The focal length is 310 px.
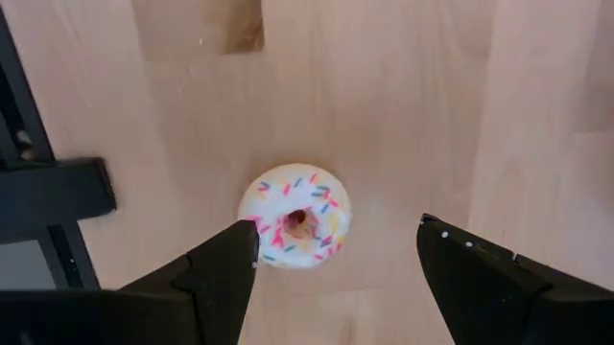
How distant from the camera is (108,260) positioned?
13.6 centimetres

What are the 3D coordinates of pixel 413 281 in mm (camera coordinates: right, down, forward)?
(55, 56, 162)

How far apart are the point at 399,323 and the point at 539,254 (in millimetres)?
85

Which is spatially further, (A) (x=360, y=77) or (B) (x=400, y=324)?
(B) (x=400, y=324)

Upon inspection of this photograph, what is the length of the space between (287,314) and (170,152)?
0.10m

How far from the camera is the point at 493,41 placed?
0.411ft

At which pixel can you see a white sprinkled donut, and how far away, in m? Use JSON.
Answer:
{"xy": [295, 216], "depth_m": 0.130}

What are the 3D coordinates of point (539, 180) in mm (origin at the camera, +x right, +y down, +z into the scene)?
(113, 3, 151)

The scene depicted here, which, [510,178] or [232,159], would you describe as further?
[510,178]

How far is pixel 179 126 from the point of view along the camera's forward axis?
0.396 ft

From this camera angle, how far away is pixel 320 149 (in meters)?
0.13

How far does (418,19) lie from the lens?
119mm

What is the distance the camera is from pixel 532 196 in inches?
6.05

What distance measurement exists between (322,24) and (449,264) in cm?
9.2

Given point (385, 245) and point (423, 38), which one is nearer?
point (423, 38)

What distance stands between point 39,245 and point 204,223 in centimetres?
6.8

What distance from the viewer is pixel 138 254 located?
137 millimetres

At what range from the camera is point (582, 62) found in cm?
13.3
